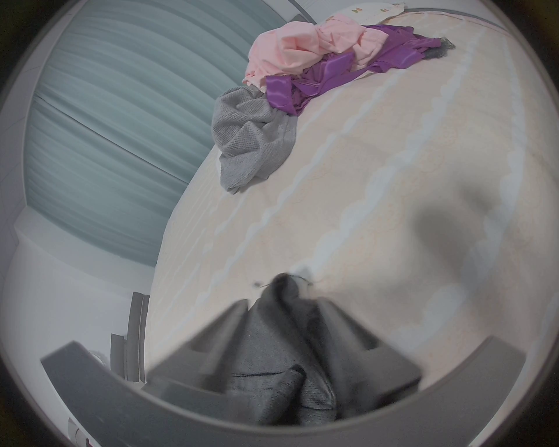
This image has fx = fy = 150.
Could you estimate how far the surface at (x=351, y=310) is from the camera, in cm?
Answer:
7.9 centimetres
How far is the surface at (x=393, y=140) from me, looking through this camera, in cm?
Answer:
9.6 centimetres
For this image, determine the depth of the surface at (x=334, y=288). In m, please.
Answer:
0.091 metres
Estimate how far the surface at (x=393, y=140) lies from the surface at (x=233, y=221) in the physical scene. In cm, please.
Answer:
21.6 centimetres
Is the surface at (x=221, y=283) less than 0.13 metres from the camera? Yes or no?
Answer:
no
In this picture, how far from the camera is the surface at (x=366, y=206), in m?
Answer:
0.096 metres
